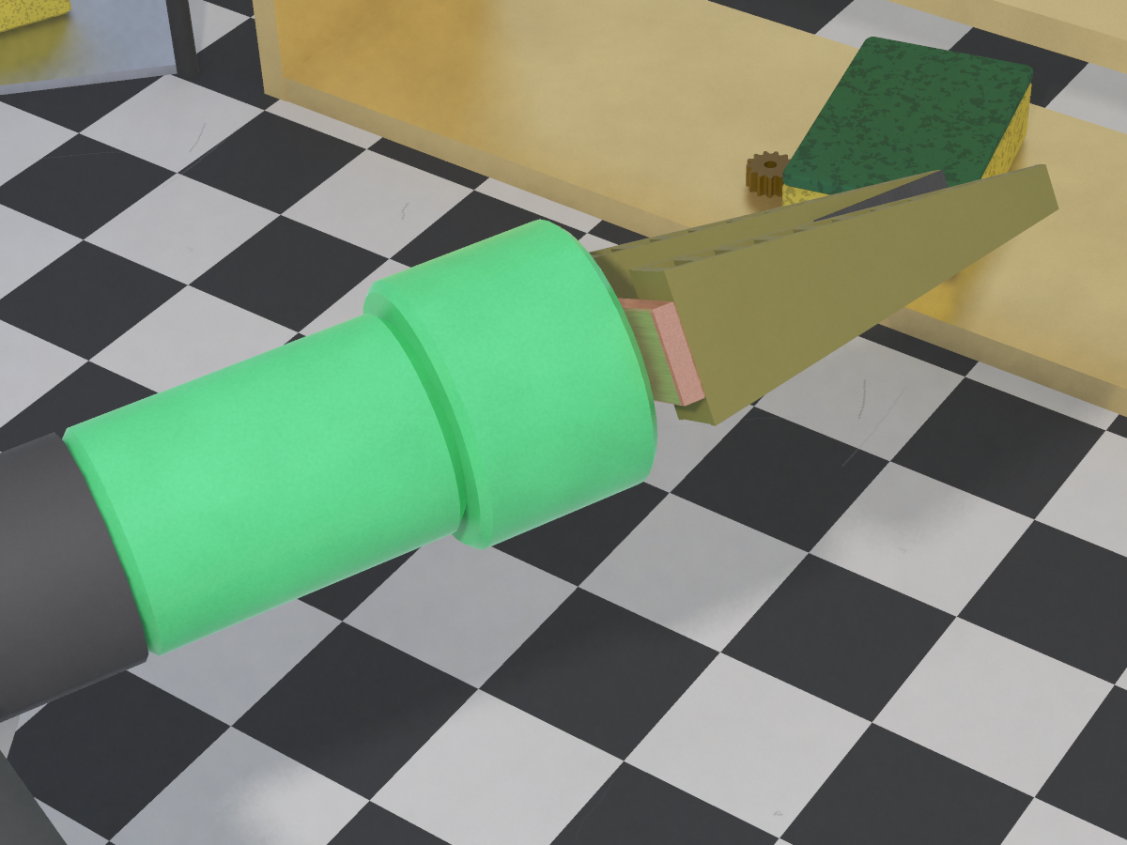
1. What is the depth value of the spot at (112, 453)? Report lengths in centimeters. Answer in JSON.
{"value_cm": 51.3}
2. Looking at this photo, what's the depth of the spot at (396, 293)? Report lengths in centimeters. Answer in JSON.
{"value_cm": 53.7}
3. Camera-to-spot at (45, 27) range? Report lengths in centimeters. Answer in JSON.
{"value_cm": 116.5}
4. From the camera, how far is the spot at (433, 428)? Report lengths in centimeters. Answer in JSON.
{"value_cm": 52.7}
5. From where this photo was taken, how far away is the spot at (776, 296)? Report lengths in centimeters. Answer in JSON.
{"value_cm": 53.7}
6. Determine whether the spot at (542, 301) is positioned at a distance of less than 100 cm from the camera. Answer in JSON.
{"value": true}
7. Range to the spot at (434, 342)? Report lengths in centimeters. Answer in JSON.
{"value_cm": 52.5}
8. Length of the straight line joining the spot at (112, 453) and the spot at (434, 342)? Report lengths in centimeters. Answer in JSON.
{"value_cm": 7.2}
